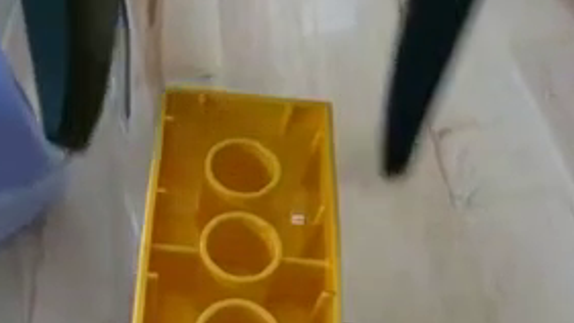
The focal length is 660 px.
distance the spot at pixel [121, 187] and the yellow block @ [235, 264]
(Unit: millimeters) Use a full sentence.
The distance of the spot at pixel [121, 187] from the yellow block @ [235, 264] is about 205 mm.
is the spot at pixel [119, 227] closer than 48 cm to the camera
yes
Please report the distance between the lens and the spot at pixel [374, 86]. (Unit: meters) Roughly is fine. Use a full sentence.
The spot at pixel [374, 86] lies at roughly 0.33 m from the camera.
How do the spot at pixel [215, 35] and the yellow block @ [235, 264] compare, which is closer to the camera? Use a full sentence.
Checking the spot at pixel [215, 35] against the yellow block @ [235, 264], the one with less depth is the yellow block @ [235, 264].
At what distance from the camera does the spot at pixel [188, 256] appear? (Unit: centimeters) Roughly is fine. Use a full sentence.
Seen from the camera, the spot at pixel [188, 256] lies at a depth of 10 cm.
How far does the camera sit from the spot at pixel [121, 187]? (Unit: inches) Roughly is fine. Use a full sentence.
The spot at pixel [121, 187] is at a depth of 12 in.
